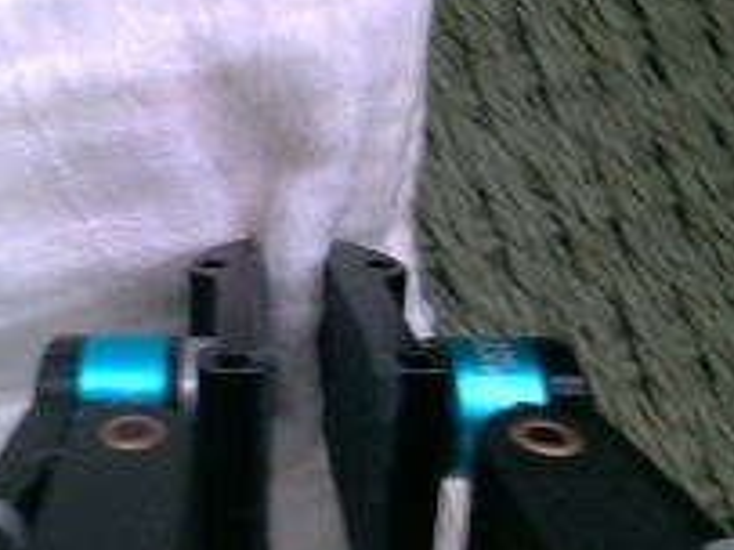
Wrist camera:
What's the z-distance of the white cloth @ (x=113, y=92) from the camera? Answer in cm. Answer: Approximately 9.2 cm.
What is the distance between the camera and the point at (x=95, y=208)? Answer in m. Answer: It's 0.094 m away.
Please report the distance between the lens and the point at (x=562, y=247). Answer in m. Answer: 0.134 m, roughly.
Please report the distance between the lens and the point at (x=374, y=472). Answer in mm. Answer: I'd say 83 mm.
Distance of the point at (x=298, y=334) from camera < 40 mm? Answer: no
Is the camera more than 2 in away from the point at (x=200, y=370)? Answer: yes
